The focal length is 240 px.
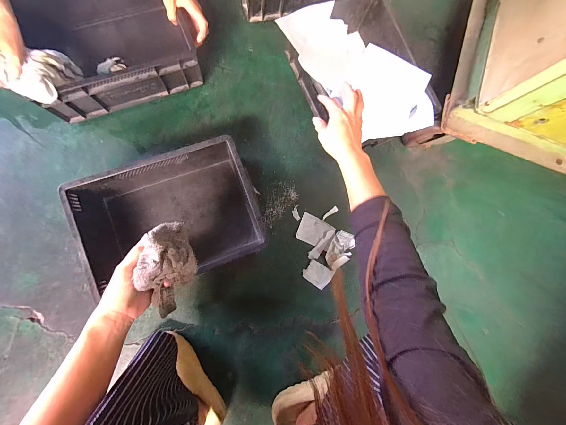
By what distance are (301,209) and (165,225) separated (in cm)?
34.9

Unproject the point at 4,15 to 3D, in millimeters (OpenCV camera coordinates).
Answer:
(-489, -346, 426)

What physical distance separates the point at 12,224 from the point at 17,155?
159 mm

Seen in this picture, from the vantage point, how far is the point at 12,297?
0.528m

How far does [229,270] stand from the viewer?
23.35 inches

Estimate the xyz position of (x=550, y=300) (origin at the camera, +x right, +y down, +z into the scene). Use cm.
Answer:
(93.5, 30.7, 84.8)

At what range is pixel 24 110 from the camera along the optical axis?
566 mm

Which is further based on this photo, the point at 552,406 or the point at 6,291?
the point at 552,406

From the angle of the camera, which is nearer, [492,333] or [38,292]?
[38,292]

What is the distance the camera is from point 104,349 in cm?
30.9

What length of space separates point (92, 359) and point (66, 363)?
2.6cm

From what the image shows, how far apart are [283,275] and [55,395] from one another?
42.7 centimetres

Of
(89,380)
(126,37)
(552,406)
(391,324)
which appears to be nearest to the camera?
(391,324)

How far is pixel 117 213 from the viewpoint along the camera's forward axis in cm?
54.6

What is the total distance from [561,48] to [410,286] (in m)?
0.412

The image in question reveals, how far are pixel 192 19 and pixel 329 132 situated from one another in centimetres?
42.3

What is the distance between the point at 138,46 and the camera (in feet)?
2.140

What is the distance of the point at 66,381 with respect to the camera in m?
0.283

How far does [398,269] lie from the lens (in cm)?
28.7

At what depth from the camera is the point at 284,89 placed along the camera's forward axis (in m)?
0.656

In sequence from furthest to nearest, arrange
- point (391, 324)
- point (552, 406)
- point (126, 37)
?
1. point (552, 406)
2. point (126, 37)
3. point (391, 324)

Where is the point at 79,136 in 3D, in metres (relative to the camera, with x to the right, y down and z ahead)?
(-0.484, -0.179, 0.577)

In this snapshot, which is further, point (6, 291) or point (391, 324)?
point (6, 291)
